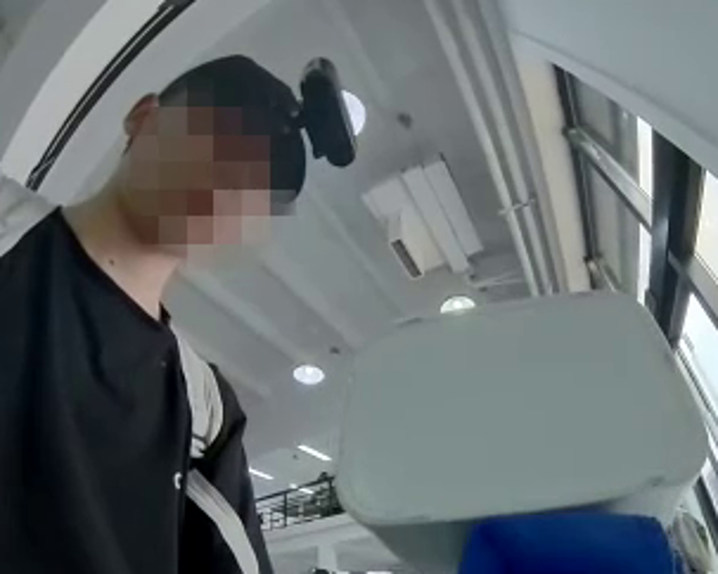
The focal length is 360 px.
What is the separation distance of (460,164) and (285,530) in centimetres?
664.0

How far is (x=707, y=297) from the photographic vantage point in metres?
1.231

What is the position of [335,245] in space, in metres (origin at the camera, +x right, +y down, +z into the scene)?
(-0.314, -0.546, 5.083)

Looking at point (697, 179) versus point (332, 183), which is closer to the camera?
point (697, 179)

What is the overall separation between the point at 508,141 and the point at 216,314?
470.0 cm

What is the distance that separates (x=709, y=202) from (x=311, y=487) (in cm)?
744.1

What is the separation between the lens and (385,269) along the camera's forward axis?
5272 mm

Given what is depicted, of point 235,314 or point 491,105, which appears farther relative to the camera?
point 235,314

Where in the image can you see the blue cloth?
[550, 560]

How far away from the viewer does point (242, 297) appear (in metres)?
5.667

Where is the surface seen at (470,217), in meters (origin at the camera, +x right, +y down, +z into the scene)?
(1.388, -0.956, 4.689)

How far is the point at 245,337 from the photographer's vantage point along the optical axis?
618.6cm

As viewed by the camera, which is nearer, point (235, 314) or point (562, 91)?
point (562, 91)

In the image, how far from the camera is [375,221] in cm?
483.8

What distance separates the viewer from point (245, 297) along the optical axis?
18.576ft

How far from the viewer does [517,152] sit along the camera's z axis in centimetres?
347.6

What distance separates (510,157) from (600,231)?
1.231 metres

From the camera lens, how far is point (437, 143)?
13.762 feet
